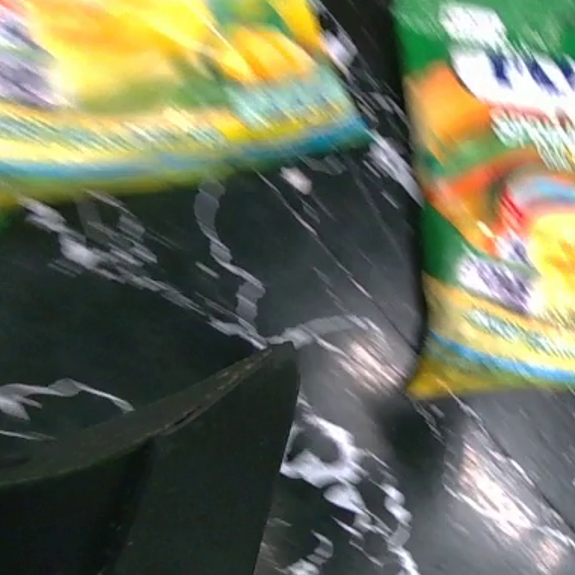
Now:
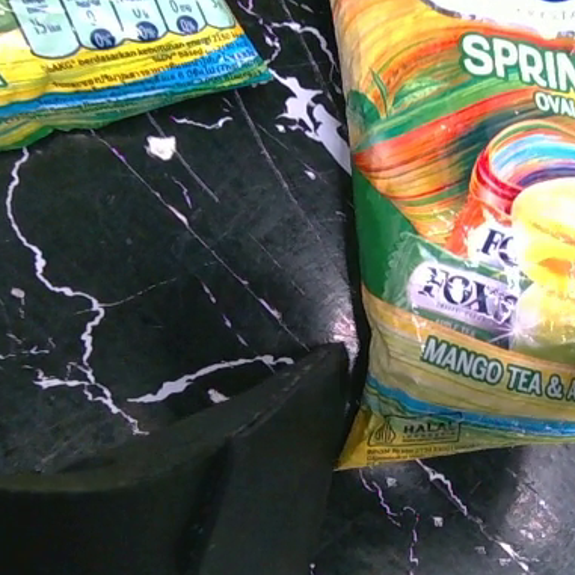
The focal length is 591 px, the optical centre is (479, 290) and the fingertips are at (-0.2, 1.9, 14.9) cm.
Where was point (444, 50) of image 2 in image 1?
[481, 122]
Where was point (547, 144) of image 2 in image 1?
[549, 185]
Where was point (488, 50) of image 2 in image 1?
[510, 123]
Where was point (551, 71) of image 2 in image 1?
[552, 137]
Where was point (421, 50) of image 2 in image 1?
[466, 122]
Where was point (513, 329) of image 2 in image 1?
[530, 306]
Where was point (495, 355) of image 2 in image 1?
[519, 322]
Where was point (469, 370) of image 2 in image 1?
[502, 331]
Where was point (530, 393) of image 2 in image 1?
[544, 349]
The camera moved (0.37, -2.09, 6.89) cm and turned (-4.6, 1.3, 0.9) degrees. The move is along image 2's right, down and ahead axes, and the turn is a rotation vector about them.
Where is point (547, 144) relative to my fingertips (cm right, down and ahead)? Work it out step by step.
Match in image 1: (549, 185)
Lens distortion: small, but there's too little parallax to triangulate reliably
Depth by eye ≈ 14.5 cm
Right of the camera = (x - centre x) · depth / focal length = (547 - 479) · 14.5 / 591 = 1.7 cm
Down from the camera = (y - centre y) · depth / focal length = (144 - 290) · 14.5 / 591 = -3.6 cm
From the fingertips = (right, down, depth) - fingertips = (1.7, -3.6, 14.5) - (-0.2, 1.9, 14.9) = (1.9, -5.5, -0.4) cm
Would closing now pinch that exact spot? no
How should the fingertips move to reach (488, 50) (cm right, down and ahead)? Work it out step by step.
Match in image 1: (510, 123)
Lens distortion: small
Corrected for the turn = (510, 123) rotated by (4.6, -1.3, -0.9) degrees = (494, 70)
Shift in y = 70 - 50 = 20 px
Pixels from centre = 70 - 290 = -220 px
Depth = (focal length · move down - pixels from centre · move ahead) / shift = (591 · (-2.09) - (-220) · 6.89) / 20 = (-1235.19 - (-1515.8)) / 20 = 280.61 / 20 = 14.0 cm
Right of the camera = (x - centre x) · depth / focal length = (488 - 479) · 14.0 / 591 = 0.2 cm
Down from the camera = (y - centre y) · depth / focal length = (50 - 290) · 14.0 / 591 = -5.7 cm
From the fingertips = (right, down, depth) - fingertips = (0.2, -5.7, 14.0) - (-0.2, 1.9, 14.9) = (0.4, -7.6, -0.9) cm
Would closing now pinch that exact spot? no
